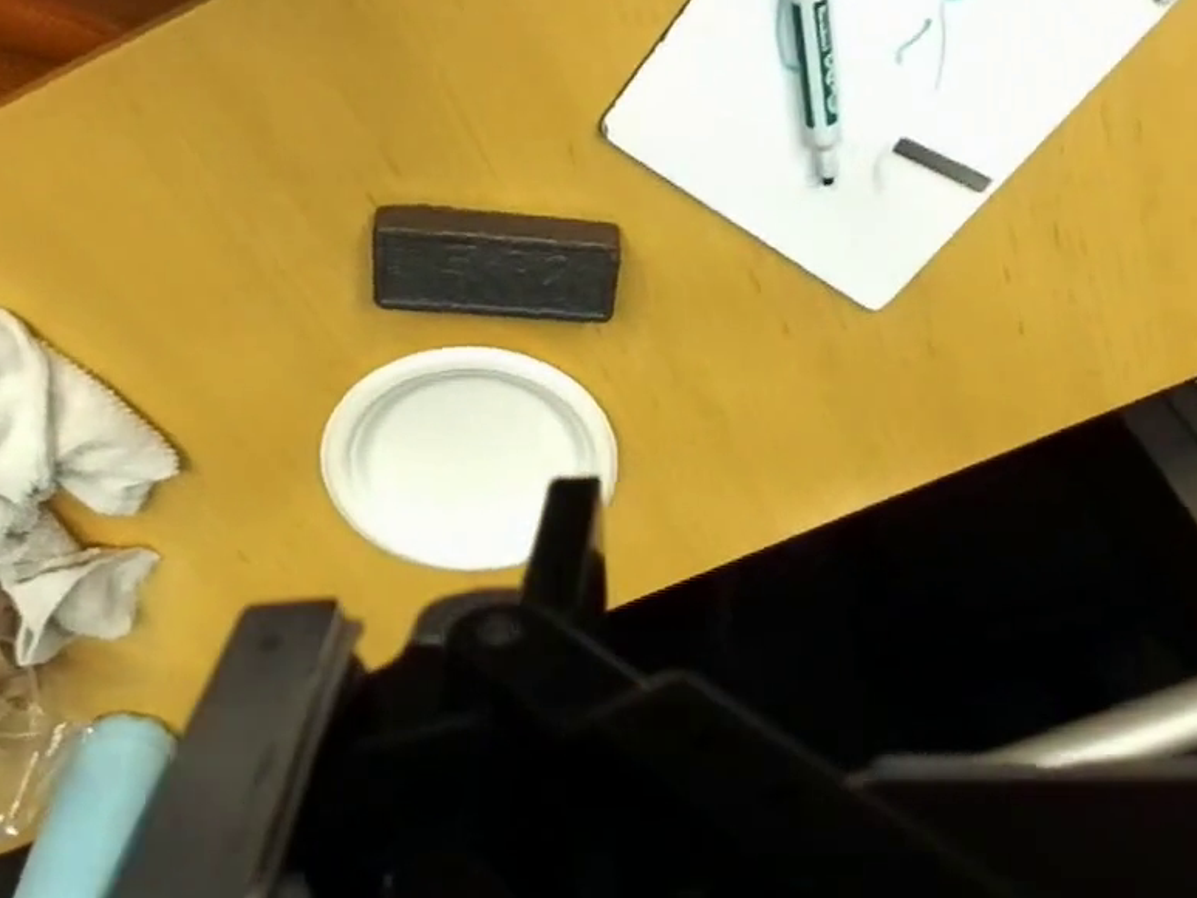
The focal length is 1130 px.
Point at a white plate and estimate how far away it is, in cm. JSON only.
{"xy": [463, 424], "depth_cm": 66.7}
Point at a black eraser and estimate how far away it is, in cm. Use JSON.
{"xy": [470, 261], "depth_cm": 58.3}
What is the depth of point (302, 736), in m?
0.096
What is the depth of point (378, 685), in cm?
11.2
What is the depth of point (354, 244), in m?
0.595
